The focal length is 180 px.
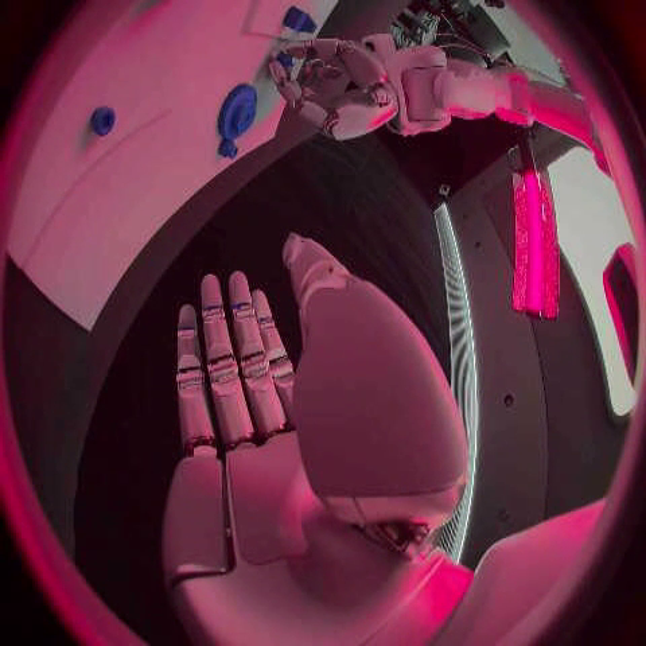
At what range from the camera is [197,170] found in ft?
0.524

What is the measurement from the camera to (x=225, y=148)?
0.172 metres

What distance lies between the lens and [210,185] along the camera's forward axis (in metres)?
0.220

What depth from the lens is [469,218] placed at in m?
1.685

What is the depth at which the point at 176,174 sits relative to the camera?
13.1 cm

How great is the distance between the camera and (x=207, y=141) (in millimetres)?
145

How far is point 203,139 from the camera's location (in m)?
0.136

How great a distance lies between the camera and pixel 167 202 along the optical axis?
14.2cm
